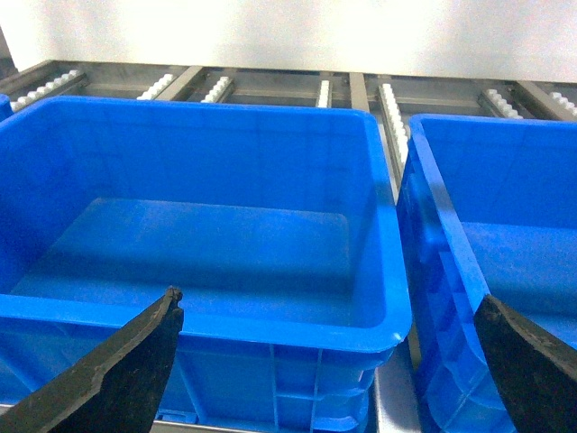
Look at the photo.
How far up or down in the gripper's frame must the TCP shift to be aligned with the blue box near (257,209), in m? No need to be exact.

0.18 meters down.

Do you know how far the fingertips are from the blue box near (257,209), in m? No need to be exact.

Approximately 0.45 meters.

